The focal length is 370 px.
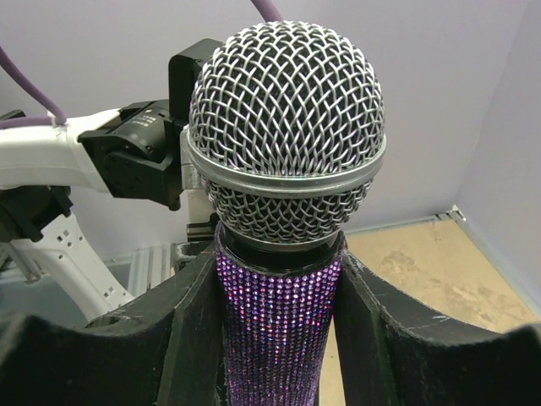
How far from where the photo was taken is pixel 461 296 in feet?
2.422

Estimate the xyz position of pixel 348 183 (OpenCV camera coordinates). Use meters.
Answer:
(0.018, -0.005, 0.085)

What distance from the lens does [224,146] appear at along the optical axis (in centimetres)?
8.3

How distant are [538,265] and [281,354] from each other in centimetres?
80.6

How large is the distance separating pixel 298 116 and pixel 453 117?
0.848 m

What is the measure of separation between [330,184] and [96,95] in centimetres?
65.8

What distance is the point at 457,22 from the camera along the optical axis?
67.0 centimetres

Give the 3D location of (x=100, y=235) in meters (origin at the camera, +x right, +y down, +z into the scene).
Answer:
(-0.379, 0.073, 0.826)

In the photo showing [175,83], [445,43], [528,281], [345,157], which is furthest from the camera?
[528,281]

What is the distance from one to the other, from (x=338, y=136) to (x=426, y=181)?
0.910m

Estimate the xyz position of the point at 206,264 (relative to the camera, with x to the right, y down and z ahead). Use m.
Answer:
(-0.020, 0.019, 0.115)

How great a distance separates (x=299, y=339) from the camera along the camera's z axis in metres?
0.114

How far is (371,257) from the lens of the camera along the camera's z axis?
0.835 meters

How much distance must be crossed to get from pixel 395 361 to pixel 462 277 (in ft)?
2.702

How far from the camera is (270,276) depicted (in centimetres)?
10.1

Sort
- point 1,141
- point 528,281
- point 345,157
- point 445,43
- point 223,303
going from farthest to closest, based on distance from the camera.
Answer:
point 528,281
point 445,43
point 1,141
point 223,303
point 345,157

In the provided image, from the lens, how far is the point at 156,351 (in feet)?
0.217

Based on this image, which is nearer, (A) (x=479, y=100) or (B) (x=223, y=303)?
(B) (x=223, y=303)

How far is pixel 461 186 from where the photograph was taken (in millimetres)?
938

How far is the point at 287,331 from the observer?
11.1 centimetres

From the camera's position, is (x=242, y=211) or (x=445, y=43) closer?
(x=242, y=211)

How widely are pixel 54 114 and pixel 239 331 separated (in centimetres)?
30.8

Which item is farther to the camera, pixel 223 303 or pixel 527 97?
pixel 527 97
